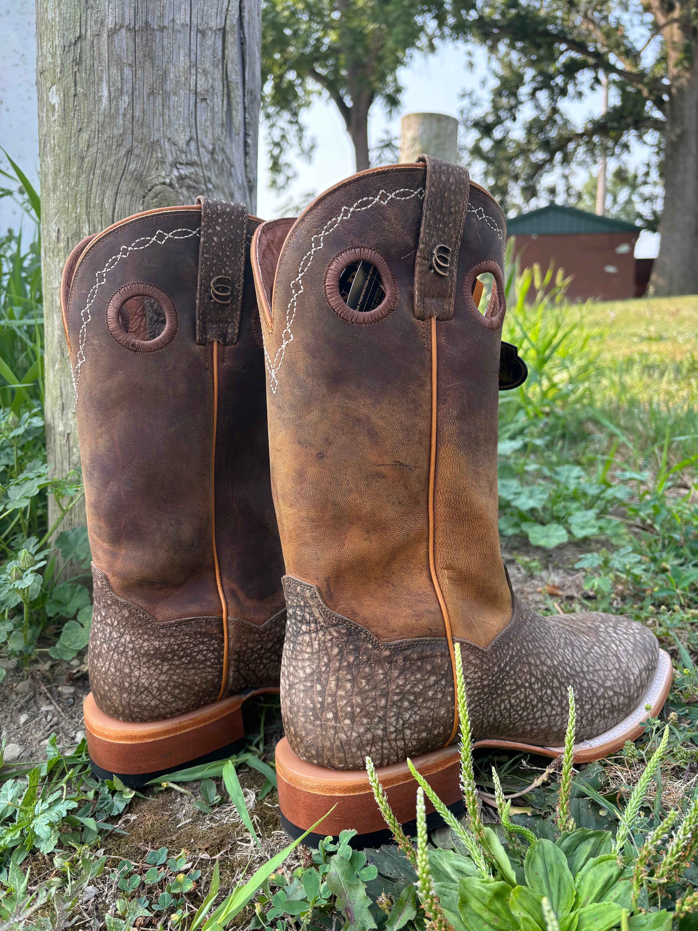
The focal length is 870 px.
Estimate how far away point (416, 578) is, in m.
0.46
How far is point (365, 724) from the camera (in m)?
0.44
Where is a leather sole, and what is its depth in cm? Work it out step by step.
Pixel: (436, 767)
Edges: (282, 815), (659, 711)
Span in pixels = sqrt((659 - 282)**2 + (815 - 711)**2) = 391 px
Physical span ~ 20.1 cm
Depth = focal length * physical span / span in pixels = 870 * 20.1 / 391 = 44.7 cm
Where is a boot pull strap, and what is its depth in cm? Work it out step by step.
Pixel: (440, 239)
Edges: (433, 316), (448, 163)
Span in pixels = sqrt((448 - 433)**2 + (316 - 163)**2) = 154 px
Physical span ~ 7.7 cm
Depth = focal length * physical span / span in pixels = 870 * 7.7 / 154 = 43.5 cm
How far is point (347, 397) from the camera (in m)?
0.44
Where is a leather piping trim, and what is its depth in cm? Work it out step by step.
Pixel: (433, 562)
Edges: (433, 316), (448, 745)
Span in pixels = sqrt((448 - 433)**2 + (745 - 316)**2) = 429 px
Physical span ~ 22.5 cm
Depth = focal length * physical span / span in pixels = 870 * 22.5 / 429 = 45.6 cm
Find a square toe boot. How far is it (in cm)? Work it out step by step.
Pixel: (410, 510)
Edges: (359, 175), (452, 803)
Span in pixels = sqrt((452 - 359)**2 + (803 - 175)**2) = 635 px
Physical span ~ 33.0 cm
Depth = focal length * physical span / span in pixels = 870 * 33.0 / 635 = 45.2 cm
